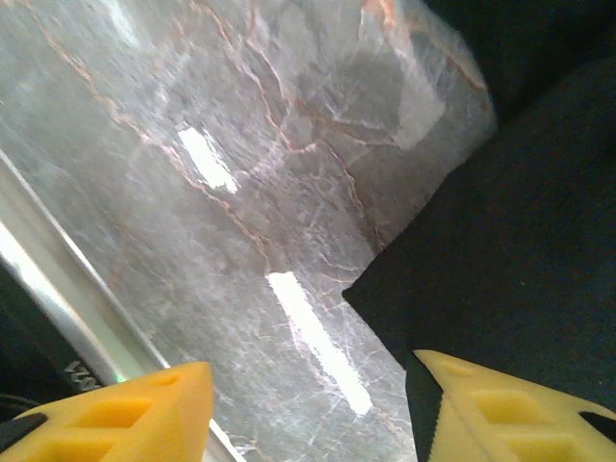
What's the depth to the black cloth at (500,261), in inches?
The distance from the camera to the black cloth at (500,261) is 4.3 inches.
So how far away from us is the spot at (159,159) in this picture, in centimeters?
From where the picture was taken, the spot at (159,159) is about 11.7 centimeters away.
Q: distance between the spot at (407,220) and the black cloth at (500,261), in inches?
The distance separating the spot at (407,220) and the black cloth at (500,261) is roughly 1.1 inches.
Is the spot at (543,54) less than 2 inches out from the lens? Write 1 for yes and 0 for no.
0
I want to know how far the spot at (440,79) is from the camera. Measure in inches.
The camera sees the spot at (440,79) at a depth of 4.0 inches.
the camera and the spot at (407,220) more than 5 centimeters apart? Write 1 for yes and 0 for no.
1
